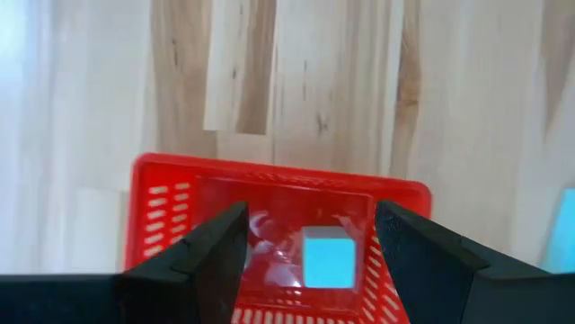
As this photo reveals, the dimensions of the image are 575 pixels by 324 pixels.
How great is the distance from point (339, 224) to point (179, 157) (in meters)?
0.114

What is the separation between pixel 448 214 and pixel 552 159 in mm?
81

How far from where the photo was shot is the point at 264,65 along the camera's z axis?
0.660 ft

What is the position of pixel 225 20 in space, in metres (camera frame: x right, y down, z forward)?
(-0.044, -0.100, 0.201)

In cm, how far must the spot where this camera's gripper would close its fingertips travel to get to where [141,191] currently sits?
9.6

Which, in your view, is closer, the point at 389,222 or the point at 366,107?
the point at 389,222

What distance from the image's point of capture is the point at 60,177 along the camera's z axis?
20.6cm

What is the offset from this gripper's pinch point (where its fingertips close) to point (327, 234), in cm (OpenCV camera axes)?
(1.3, 2.4, 7.1)

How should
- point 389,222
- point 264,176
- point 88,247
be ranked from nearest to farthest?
1. point 389,222
2. point 264,176
3. point 88,247

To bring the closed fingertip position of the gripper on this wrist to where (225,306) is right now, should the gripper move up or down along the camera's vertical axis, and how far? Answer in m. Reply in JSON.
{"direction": "down", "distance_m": 0.019}

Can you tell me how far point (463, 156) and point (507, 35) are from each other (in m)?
0.087

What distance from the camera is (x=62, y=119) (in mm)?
205

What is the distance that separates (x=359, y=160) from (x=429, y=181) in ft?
0.165

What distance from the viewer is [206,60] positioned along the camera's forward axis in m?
0.202

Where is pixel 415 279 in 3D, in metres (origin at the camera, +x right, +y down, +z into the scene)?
(0.035, 0.031, 0.079)

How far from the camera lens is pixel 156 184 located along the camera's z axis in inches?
6.35

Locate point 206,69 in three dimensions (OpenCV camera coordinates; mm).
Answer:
(-58, -66, 202)

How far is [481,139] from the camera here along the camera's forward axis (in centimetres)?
20.0

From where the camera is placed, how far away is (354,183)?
146 mm

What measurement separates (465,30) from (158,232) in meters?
0.239

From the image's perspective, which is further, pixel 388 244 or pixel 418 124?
pixel 418 124

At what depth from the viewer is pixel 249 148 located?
8.01 inches

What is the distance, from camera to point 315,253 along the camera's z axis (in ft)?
0.557

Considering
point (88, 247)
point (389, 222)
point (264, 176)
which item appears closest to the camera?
point (389, 222)

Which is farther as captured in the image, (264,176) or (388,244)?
(264,176)

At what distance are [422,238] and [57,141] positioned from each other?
24.1 centimetres

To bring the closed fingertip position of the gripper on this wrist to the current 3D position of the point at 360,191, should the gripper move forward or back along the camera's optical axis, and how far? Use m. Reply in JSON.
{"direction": "forward", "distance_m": 0.088}
